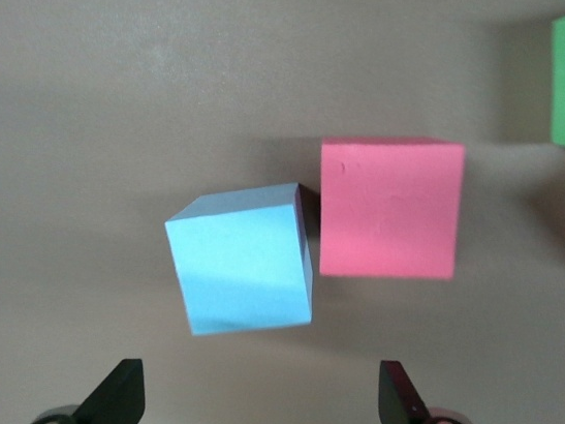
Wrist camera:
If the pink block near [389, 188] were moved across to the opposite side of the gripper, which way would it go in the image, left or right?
left

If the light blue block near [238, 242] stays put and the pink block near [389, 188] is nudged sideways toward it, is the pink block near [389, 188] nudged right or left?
left

